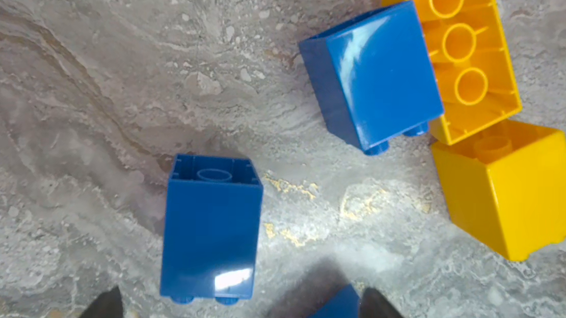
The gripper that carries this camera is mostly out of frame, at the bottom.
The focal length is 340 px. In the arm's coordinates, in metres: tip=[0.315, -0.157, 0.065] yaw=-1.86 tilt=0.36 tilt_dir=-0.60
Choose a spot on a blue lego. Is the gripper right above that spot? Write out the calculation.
Blue lego: at (215, 186)
Where the gripper would land: (233, 258)
Error right in the picture ≈ -0.005 m
Error up in the picture ≈ 0.025 m
Picture right, in the arm's axes = (cos(yaw), sin(yaw)) = (cos(-1.86), sin(-1.86)) = (-0.285, -0.958)
Picture up, in the arm's axes = (-sin(yaw), cos(yaw)) = (0.958, -0.285)
Move = error right × picture right + error up × picture up = -0.005 × (-0.285, -0.958) + 0.025 × (0.958, -0.285) = (0.025, -0.002) m
New position = tip + move = (0.315, -0.157) + (0.025, -0.002) = (0.340, -0.159) m
Distance to move = √(0.025² + (-0.002)²) = 0.025 m
Lined up (within 0.02 m)? 0.025 ≥ 0.02, so no
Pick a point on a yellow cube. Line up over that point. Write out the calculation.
Yellow cube: at (504, 173)
Where the gripper would land: (233, 258)
Error right in the picture ≈ 0.099 m
Error up in the picture ≈ 0.025 m
Picture right, in the arm's axes = (cos(yaw), sin(yaw)) = (cos(-1.86), sin(-1.86)) = (-0.285, -0.958)
Picture up, in the arm's axes = (-sin(yaw), cos(yaw)) = (0.958, -0.285)
Move = error right × picture right + error up × picture up = 0.099 × (-0.285, -0.958) + 0.025 × (0.958, -0.285) = (-0.004, -0.102) m
New position = tip + move = (0.315, -0.157) + (-0.004, -0.102) = (0.311, -0.259) m
Distance to move = √((-0.004)² + (-0.102)²) = 0.102 m
Lined up to begin with (within 0.02 m)? 0.102 ≥ 0.02, so no
